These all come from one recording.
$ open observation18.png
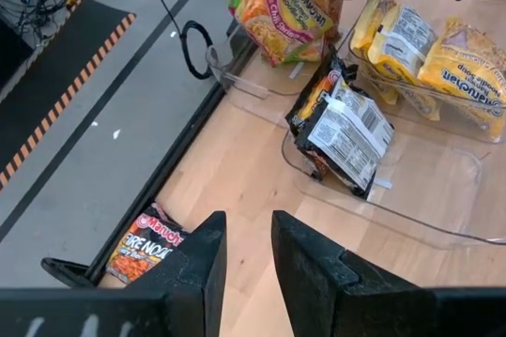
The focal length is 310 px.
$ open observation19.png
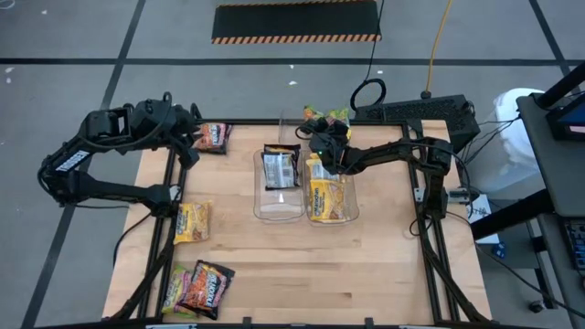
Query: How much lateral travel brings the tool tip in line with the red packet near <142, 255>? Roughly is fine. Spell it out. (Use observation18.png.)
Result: left: thirteen centimetres
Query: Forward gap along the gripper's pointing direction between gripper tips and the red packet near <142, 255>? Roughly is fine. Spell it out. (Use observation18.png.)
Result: twenty-six centimetres
